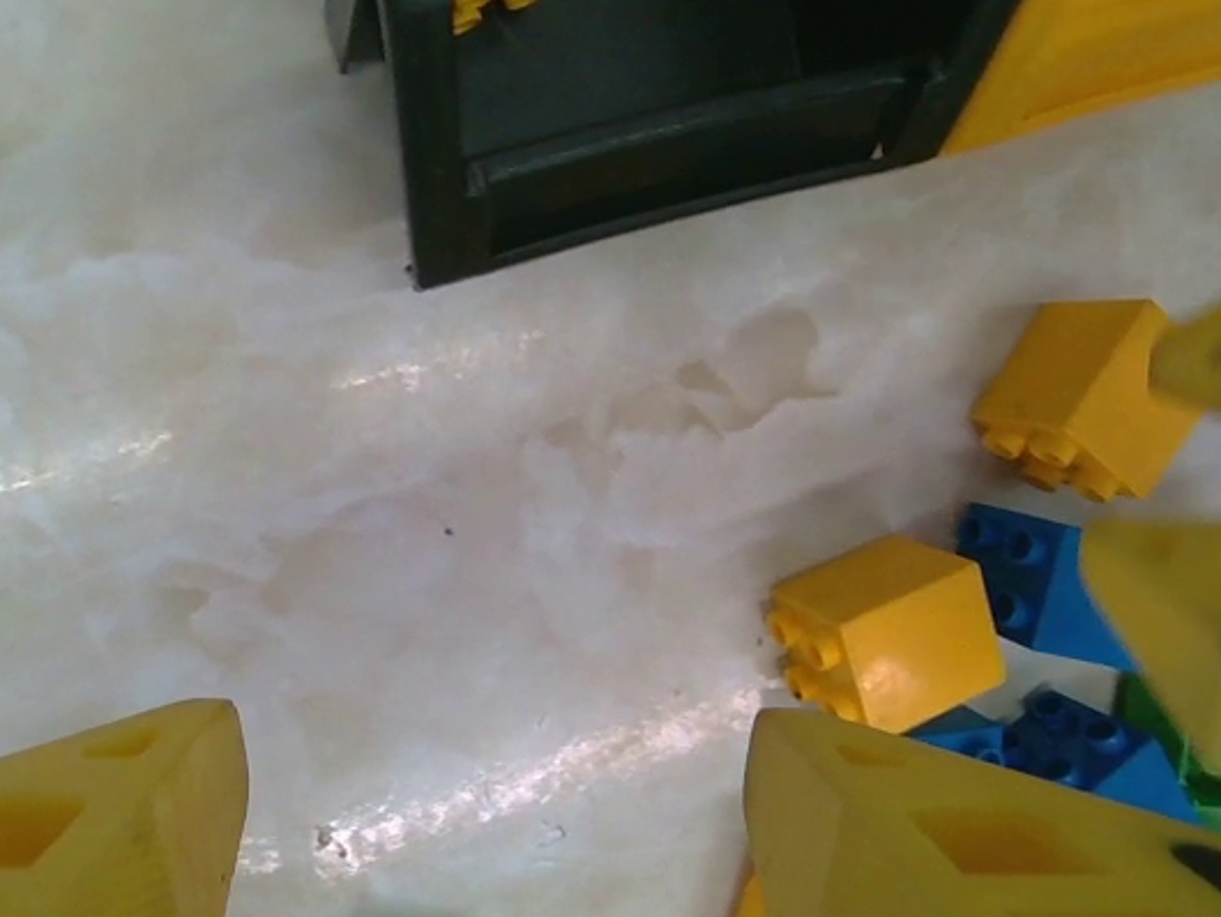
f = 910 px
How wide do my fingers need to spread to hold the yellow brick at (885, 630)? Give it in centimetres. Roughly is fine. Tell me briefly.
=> That'd be about 5cm.
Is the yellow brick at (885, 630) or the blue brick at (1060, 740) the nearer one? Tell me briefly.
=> The yellow brick is closer to the camera.
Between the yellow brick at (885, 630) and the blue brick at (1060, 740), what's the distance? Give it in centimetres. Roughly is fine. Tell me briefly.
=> Around 8cm, point to point.
